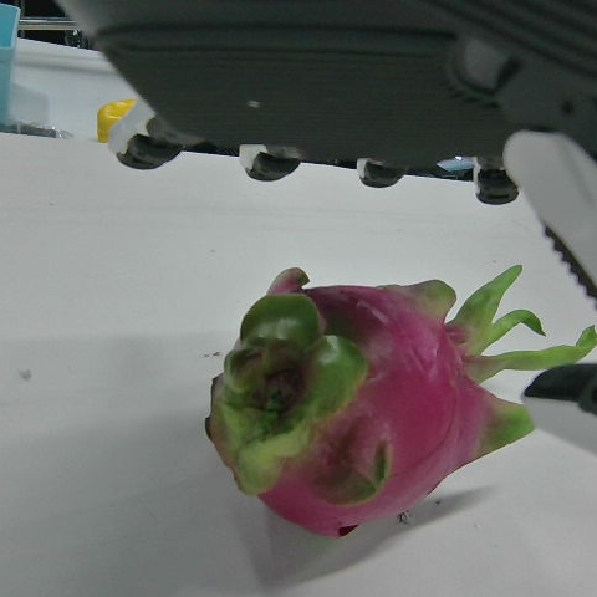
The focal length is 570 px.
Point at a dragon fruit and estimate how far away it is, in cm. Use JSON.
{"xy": [352, 403], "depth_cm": 19.1}
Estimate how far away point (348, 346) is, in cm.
19.3
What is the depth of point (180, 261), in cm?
41.1
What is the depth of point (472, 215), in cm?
66.0
